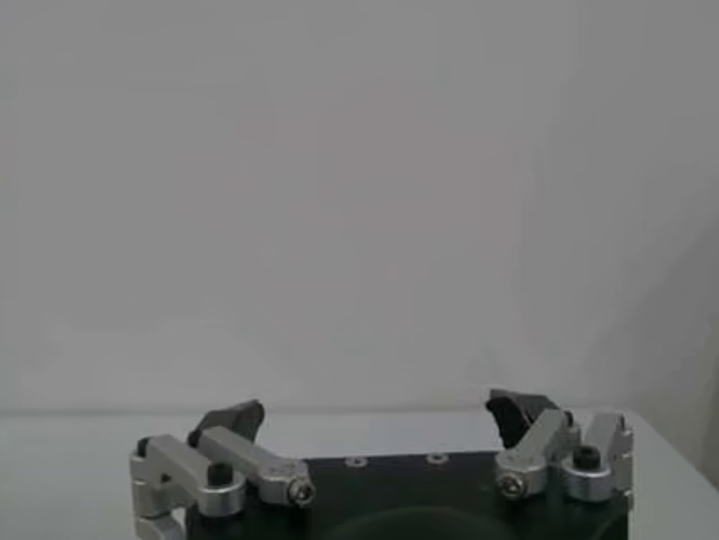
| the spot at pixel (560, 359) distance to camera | 56.2 cm. |
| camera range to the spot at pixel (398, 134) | 52.0 cm. |
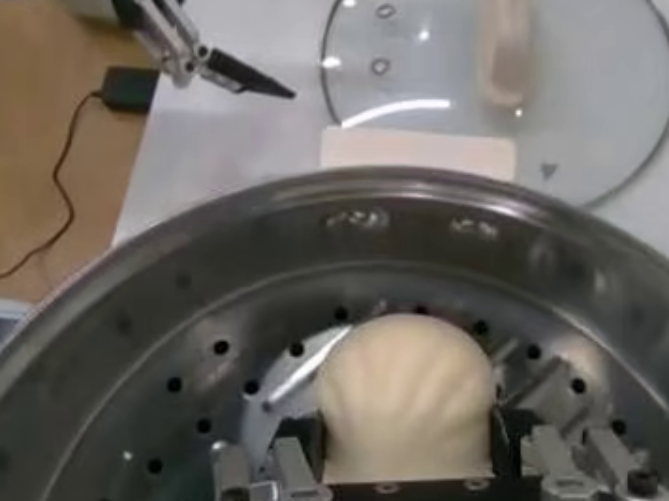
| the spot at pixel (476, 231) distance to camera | 23.7 cm. |
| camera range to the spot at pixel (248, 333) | 26.0 cm. |
